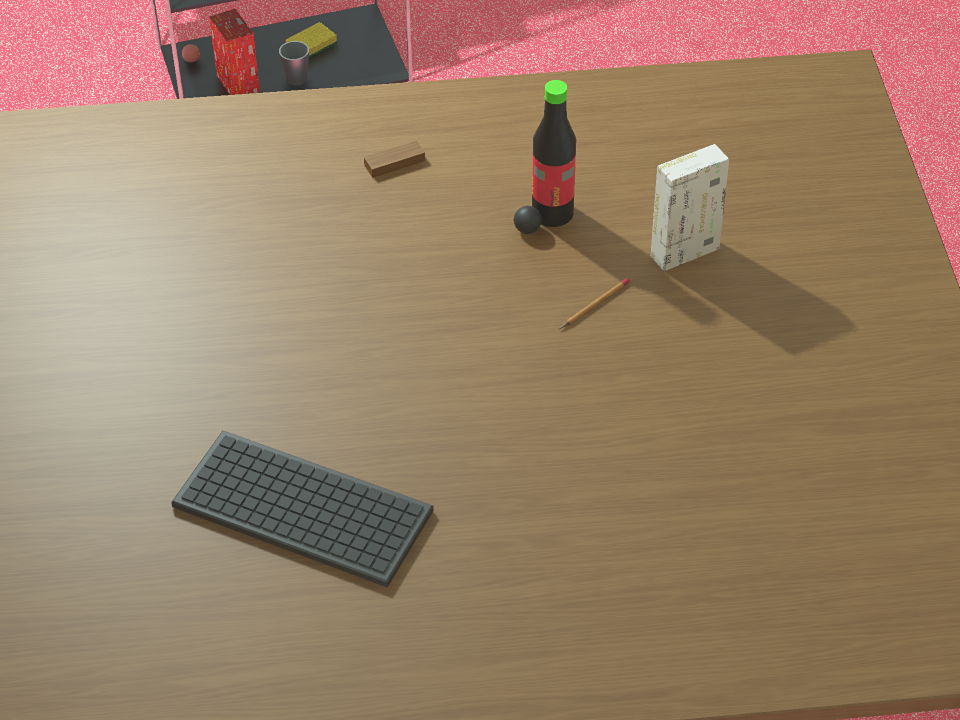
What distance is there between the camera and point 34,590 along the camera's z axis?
8.009ft

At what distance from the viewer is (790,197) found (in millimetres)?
2905

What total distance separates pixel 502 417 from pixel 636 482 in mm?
201

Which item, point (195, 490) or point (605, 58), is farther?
point (605, 58)

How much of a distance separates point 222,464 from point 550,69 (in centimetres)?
213.7

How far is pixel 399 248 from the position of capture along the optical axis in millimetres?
2839

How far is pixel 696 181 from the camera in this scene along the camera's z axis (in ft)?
8.878

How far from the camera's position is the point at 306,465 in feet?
8.364

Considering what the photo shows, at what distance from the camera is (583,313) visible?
9.001ft

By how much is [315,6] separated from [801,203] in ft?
6.645

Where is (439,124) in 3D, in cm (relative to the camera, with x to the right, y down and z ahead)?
(-6.1, -35.3, 301.9)

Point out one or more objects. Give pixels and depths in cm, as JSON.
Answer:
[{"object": "pen", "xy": [595, 302], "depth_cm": 275.5}, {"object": "bottle", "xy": [554, 159], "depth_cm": 277.3}]

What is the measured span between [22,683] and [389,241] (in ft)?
2.763

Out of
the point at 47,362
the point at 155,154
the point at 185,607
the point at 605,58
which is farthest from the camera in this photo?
the point at 605,58

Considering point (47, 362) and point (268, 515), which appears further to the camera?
point (47, 362)

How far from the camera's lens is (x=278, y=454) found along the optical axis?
2562 mm

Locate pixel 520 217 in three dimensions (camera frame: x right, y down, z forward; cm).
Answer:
(5.7, -20.0, 283.1)

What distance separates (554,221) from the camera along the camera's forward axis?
9.379 feet
